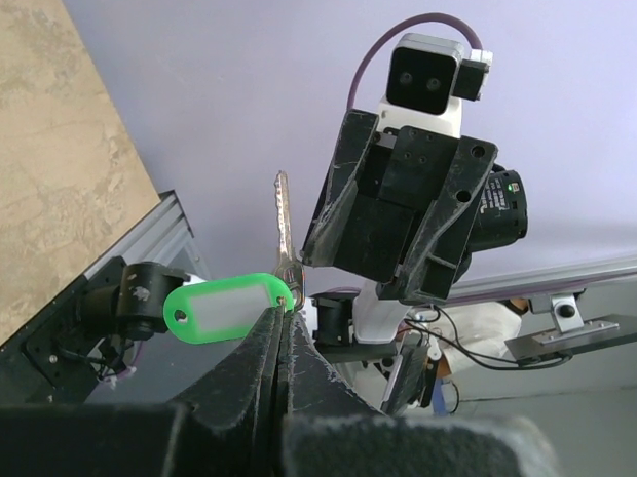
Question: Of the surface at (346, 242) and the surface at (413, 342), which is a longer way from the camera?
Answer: The surface at (413, 342).

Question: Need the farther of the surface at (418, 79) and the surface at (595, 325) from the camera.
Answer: The surface at (595, 325).

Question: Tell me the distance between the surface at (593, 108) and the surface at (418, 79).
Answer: 49.4 cm.

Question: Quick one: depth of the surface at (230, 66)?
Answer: 69.6 cm.

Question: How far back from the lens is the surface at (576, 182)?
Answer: 69.2 cm.

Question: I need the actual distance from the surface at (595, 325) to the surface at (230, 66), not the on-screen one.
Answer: 70.7 cm.

